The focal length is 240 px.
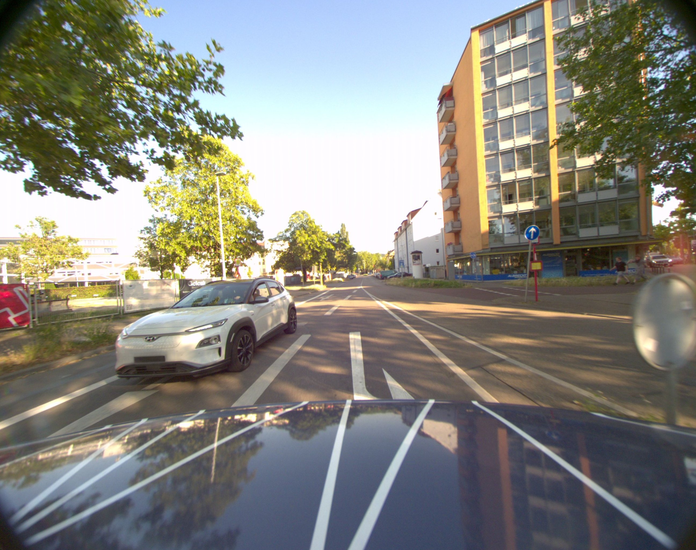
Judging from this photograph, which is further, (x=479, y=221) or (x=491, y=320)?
(x=479, y=221)

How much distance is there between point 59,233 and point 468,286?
37.5m

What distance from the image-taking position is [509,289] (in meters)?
16.7

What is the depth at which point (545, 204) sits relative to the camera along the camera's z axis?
68.0 ft

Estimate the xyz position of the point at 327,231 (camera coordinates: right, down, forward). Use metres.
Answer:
(-2.90, -5.95, 31.83)

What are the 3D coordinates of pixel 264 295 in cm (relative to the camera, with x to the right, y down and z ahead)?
(-193, 41, 558)

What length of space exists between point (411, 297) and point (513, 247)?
12.3 meters

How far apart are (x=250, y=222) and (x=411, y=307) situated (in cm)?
1588

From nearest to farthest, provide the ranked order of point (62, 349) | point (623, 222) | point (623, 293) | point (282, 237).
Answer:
1. point (62, 349)
2. point (623, 293)
3. point (623, 222)
4. point (282, 237)

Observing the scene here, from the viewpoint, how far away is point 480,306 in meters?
10.7

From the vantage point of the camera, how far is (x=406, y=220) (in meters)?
65.3

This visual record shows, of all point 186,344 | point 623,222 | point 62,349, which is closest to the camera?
point 186,344

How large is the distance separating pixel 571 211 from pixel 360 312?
2212cm

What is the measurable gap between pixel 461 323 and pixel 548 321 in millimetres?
2481

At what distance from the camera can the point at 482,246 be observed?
73.2ft

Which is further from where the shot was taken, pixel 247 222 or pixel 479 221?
pixel 479 221

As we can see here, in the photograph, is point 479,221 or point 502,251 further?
point 479,221

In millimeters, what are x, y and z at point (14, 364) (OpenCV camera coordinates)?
(-7066, 1834, 5158)

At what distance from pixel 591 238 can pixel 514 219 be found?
553 centimetres

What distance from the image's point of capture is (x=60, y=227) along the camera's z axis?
23566 millimetres

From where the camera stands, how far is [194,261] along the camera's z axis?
740 inches

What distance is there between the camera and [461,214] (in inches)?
1099

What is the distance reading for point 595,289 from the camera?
1391 centimetres
